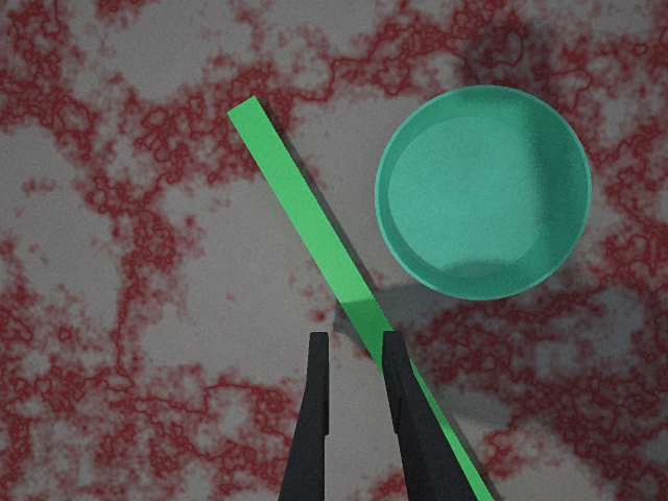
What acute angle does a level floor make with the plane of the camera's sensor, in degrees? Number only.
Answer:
4
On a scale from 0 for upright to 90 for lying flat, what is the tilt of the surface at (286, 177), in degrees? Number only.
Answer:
90
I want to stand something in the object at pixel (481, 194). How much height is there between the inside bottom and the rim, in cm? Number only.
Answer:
2
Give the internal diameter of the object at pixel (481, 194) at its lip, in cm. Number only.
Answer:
9
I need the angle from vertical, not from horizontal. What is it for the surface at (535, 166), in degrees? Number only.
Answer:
90
